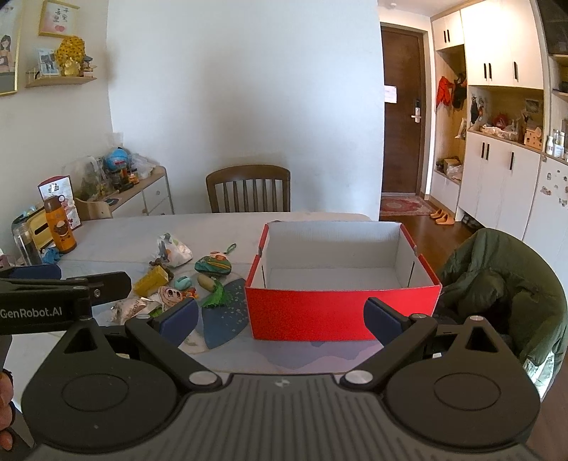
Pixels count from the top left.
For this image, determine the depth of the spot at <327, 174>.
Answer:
about 148.8 cm
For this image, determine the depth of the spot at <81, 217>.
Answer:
about 93.9 cm
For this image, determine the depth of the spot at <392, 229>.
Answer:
about 51.2 cm
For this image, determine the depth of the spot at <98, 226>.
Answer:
about 86.8 cm
